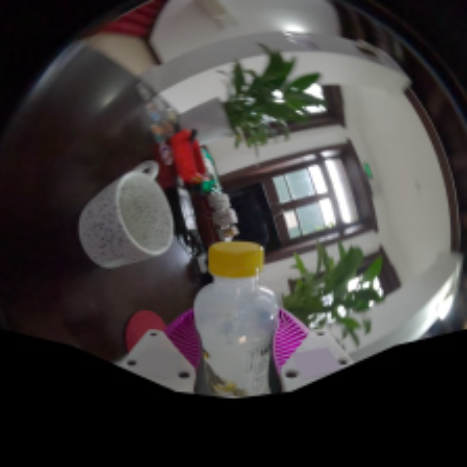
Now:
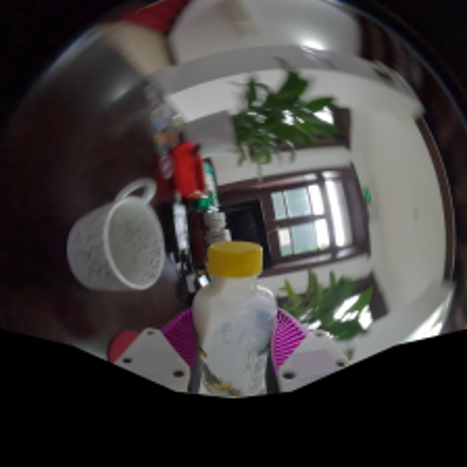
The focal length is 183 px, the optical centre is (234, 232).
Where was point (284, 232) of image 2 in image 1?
[290, 214]
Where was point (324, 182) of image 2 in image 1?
[323, 161]
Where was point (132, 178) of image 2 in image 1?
[135, 163]
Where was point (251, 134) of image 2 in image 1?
[244, 117]
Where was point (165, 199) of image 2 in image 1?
[168, 184]
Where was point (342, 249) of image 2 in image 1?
[350, 226]
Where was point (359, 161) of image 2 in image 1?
[356, 138]
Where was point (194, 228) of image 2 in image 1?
[200, 209]
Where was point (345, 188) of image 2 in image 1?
[345, 166]
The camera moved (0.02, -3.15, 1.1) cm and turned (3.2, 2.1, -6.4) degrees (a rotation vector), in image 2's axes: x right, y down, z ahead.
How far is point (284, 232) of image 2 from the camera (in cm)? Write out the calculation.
Same point in image 1: (290, 214)
Lens distortion: small
Without the rotation = (290, 214) rotated by (-3.2, -2.1, 6.4) degrees = (284, 230)
Parallax in y = 230 − 232 = -2 px, too small to triangulate
Estimated depth ≈ 339.1 cm
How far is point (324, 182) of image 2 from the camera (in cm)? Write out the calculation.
Same point in image 1: (323, 161)
Lens distortion: too large to triangulate
Estimated depth ≈ 320.2 cm
